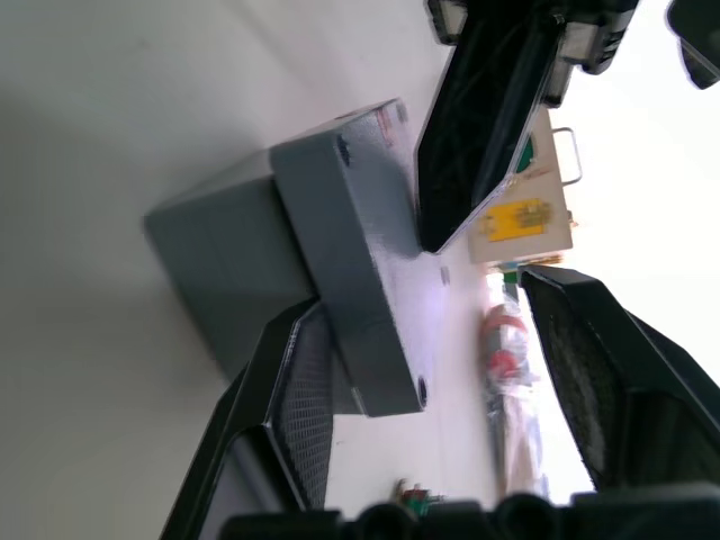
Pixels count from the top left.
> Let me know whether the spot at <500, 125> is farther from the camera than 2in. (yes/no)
yes
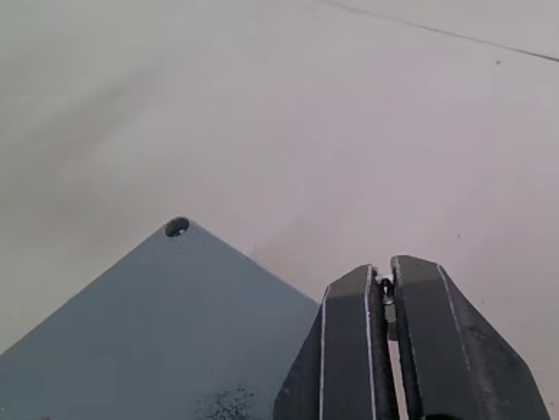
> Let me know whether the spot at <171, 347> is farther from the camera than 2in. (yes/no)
yes
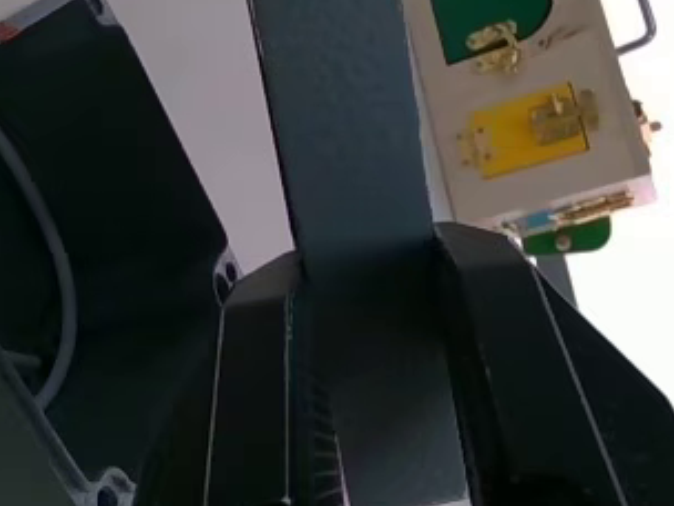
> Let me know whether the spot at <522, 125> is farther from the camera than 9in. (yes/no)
yes
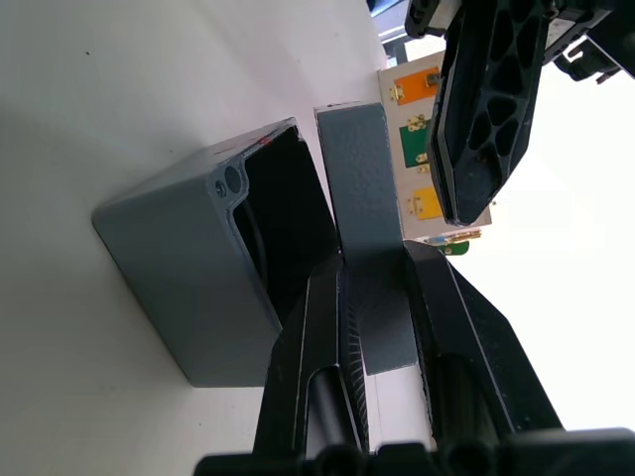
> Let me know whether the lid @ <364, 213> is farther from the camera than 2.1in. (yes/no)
yes
